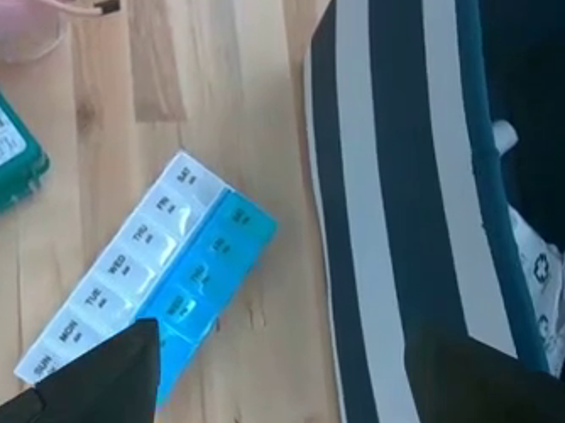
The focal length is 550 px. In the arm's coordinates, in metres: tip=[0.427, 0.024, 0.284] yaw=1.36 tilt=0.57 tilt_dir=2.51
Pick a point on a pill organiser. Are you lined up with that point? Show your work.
Pill organiser: pixel (149, 291)
Spot straight below the gripper: (137, 336)
Gap right in the image ≈ 0.005 m
Gap up in the image ≈ 0.030 m
Image right, in the arm's axes = (cos(yaw), sin(yaw)) = (cos(1.36), sin(1.36)) = (0.209, 0.978)
Image up, in the arm's axes = (-sin(yaw), cos(yaw)) = (-0.978, 0.209)
Move = gap right × image right + gap up × image up = 0.005 × (0.209, 0.978) + 0.030 × (-0.978, 0.209) = (-0.028, 0.011) m
Target = tip + move = (0.427, 0.024) + (-0.028, 0.011) = (0.399, 0.035) m
Length of the move = √((-0.028)² + 0.011²) = 0.030 m
Lined up (within 0.02 m)? 0.030 ≥ 0.02, so no
